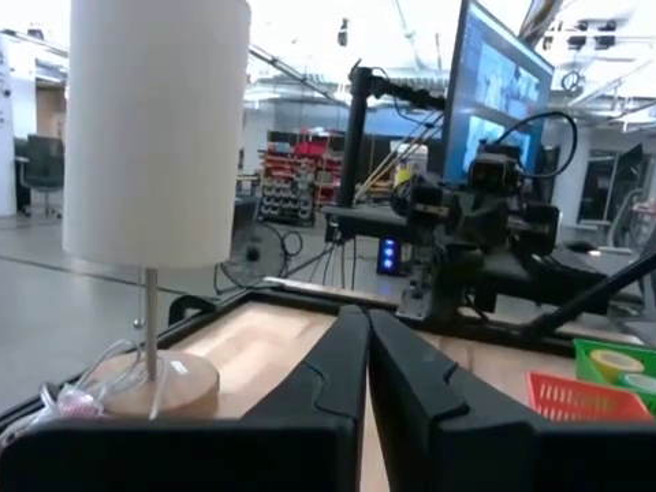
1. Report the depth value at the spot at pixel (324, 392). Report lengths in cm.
It's about 6.5 cm away.
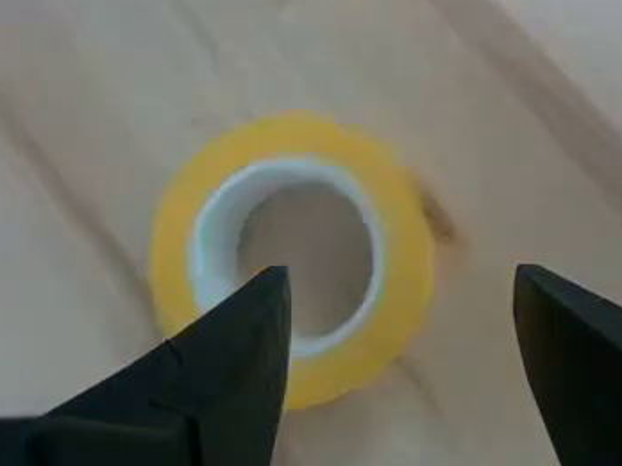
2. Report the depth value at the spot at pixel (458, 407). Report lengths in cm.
It's about 14.1 cm away.
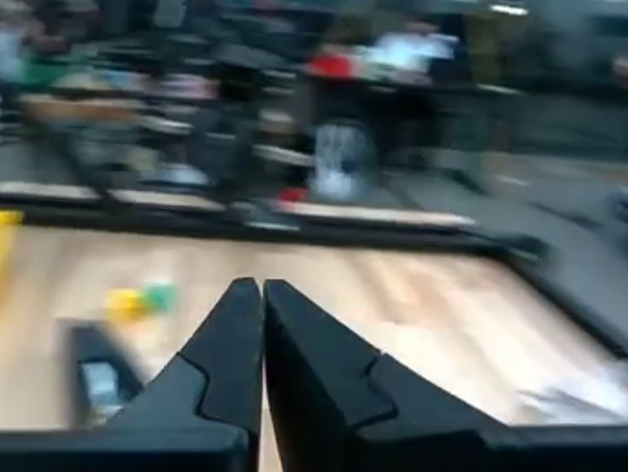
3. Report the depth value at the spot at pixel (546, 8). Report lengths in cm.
It's about 370.7 cm away.
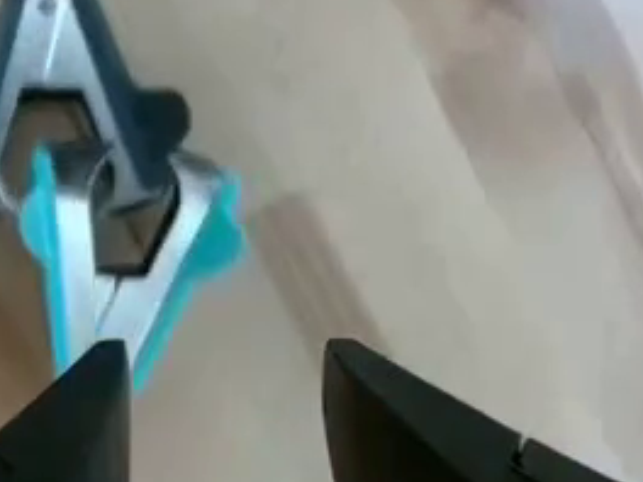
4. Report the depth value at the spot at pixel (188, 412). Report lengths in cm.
It's about 19.8 cm away.
